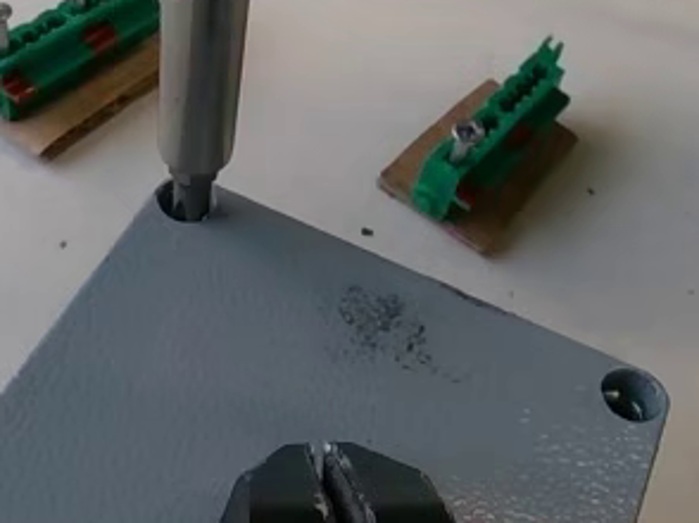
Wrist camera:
depth of the small green terminal block seen at [483, 146]	8 in
